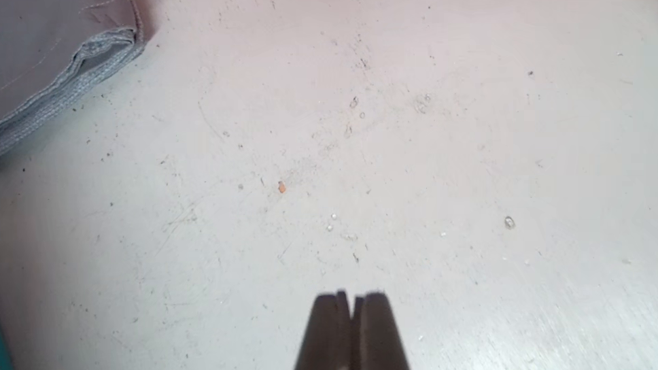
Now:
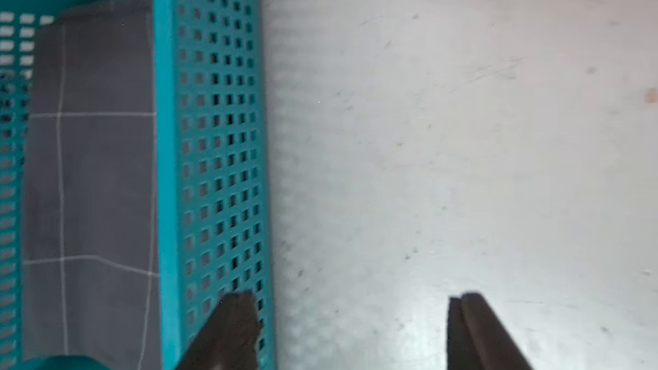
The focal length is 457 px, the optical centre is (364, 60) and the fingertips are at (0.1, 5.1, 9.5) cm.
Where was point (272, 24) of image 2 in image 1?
out of view
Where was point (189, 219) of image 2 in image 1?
out of view
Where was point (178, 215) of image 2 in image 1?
out of view
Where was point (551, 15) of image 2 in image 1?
[202, 158]
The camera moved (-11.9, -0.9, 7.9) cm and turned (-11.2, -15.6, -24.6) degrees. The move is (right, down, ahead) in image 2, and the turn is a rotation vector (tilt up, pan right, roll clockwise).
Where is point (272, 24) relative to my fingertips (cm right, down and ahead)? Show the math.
Same point in image 1: out of view, so can't triangulate
Estimated depth ≈ 31.0 cm
Right of the camera = (x − centre x) × depth / focal length = (272 − 364) × 31.0 / 457 = -6.2 cm
Down from the camera = (y − centre y) × depth / focal length = (24 − 60) × 31.0 / 457 = -2.4 cm
From the fingertips = (right, down, depth) − fingertips = (-6.2, -2.4, 31.0) − (0.1, 5.1, 9.5) = (-6.3, -7.5, 21.5) cm
Between the fingers? no
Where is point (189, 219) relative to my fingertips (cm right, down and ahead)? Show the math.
Same point in image 1: out of view, so can't triangulate
Estimated depth ≈ 23.2 cm
Right of the camera ≈ -8.8 cm
Down from the camera ≈ 7.5 cm
From the fingertips = (right, down, depth) − fingertips = (-8.8, 7.5, 23.2) − (0.1, 5.1, 9.5) = (-8.9, 2.4, 13.7) cm
Between the fingers? no
